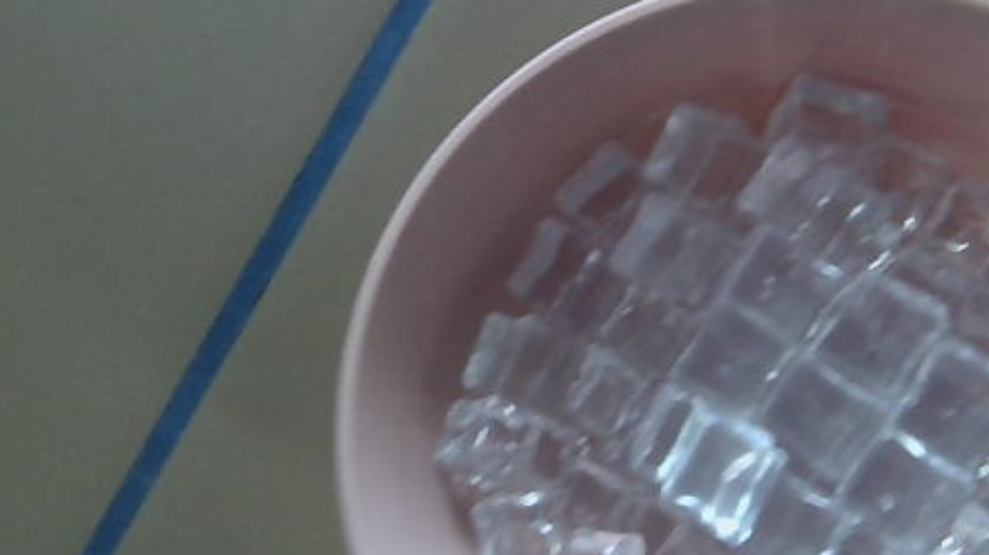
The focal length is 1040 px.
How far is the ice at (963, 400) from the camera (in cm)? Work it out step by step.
Actual size: about 2.6 cm
Edge pixels: (935, 452), (988, 356)
Size in the image = sqrt((988 - 935)^2 + (452 - 356)^2) = 110 px
Depth = focal length * actual size / size in the image = 1040 * 2.6 / 110 = 24.6 cm
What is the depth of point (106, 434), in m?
0.355
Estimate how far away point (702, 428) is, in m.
0.257
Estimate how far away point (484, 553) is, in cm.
26.9
